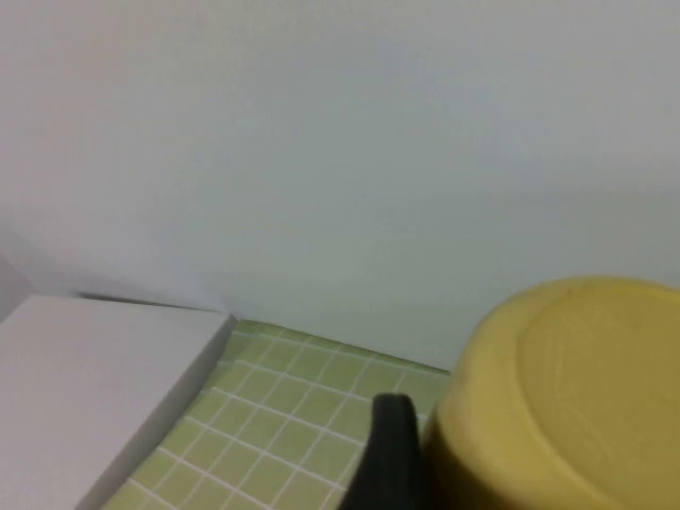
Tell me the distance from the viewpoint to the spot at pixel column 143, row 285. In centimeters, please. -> Approximately 72.6cm.
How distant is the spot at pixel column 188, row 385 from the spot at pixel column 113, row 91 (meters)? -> Approximately 0.352m.
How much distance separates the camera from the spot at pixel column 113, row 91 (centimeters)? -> Approximately 44.4cm.
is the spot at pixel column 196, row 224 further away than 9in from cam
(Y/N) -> Y.
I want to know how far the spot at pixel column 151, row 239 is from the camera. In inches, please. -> Approximately 24.2in.
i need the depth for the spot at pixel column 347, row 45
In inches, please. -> Approximately 12.4in.
